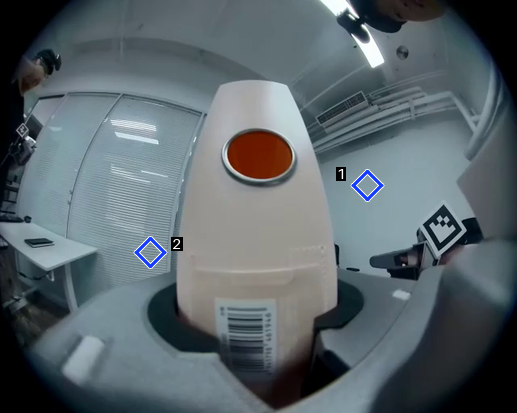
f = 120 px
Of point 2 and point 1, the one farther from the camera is point 1.
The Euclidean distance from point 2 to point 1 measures 3.15 metres.
